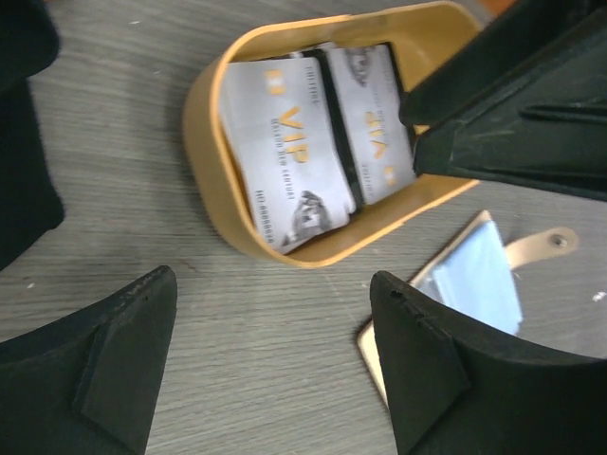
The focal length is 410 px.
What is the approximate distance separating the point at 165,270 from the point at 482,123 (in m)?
0.12

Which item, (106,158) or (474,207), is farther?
(474,207)

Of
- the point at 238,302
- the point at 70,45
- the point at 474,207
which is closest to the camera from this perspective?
the point at 70,45

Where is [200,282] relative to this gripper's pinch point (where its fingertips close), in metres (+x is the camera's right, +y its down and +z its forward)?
(-0.037, 0.007, 0.041)

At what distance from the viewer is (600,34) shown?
0.12 meters

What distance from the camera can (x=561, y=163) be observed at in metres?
0.14

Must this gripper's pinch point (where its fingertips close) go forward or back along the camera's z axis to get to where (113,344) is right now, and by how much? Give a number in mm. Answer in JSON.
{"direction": "back", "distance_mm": 58}

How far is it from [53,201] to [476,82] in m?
0.18

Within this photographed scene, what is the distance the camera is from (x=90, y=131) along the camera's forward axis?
161mm

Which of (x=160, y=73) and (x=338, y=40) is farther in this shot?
(x=338, y=40)

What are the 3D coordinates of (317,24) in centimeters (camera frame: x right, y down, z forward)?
(0.6, -8.6, 17.5)

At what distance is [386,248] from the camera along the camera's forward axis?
26.2 centimetres

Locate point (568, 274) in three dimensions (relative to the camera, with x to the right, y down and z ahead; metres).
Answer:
(0.256, 0.046, 0.410)

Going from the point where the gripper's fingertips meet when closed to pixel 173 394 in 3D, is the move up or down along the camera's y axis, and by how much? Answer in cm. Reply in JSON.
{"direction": "down", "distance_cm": 5.8}

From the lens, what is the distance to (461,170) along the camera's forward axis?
14.1cm

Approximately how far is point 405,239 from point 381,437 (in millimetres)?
127

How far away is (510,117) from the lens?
130 millimetres

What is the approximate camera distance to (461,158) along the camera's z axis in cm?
13.9

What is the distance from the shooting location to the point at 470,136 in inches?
5.32

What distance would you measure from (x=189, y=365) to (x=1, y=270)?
0.09 m

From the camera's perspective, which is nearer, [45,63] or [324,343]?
[45,63]

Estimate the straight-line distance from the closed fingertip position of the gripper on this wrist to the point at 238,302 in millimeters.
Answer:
60

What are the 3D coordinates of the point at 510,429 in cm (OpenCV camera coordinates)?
(3.1, 3.1, 6.3)

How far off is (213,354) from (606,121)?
0.17 meters

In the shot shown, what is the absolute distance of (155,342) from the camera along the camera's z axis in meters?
0.12

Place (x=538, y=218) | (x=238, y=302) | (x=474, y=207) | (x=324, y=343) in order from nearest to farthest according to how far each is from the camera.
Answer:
(x=238, y=302) < (x=324, y=343) < (x=474, y=207) < (x=538, y=218)

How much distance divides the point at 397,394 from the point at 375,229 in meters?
0.10
